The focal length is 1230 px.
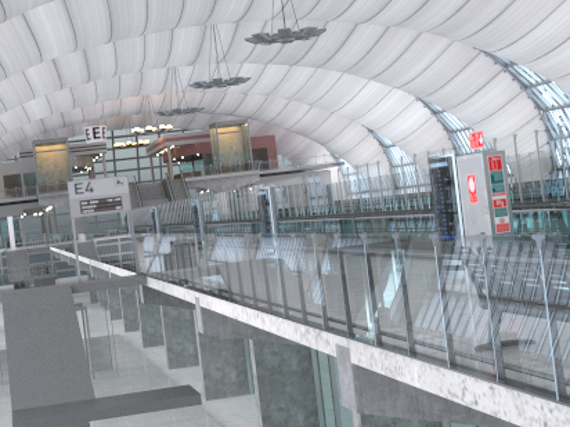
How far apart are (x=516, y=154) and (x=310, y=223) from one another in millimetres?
10726

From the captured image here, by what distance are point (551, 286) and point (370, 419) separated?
15.7 meters

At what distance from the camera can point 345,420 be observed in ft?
99.8

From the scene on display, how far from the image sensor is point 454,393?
31.4 feet

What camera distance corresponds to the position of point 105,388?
47611mm

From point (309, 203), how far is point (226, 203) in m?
15.2

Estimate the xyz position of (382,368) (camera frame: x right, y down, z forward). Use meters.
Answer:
(0.90, 1.44, 11.40)

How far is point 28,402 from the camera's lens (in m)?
24.8

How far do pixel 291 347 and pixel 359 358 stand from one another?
20.8 m

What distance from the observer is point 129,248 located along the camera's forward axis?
33.9 meters

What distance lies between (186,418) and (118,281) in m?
9.66

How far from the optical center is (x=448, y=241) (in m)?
9.24

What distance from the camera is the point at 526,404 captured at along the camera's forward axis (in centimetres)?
821

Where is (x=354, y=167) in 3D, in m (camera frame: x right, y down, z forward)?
(1.92, -1.26, 33.70)

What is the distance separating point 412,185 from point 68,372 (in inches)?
361

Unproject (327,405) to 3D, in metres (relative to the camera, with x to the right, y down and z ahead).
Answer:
(1.10, 5.01, 32.06)

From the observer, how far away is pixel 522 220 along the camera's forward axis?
19452mm

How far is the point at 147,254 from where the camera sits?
2969cm
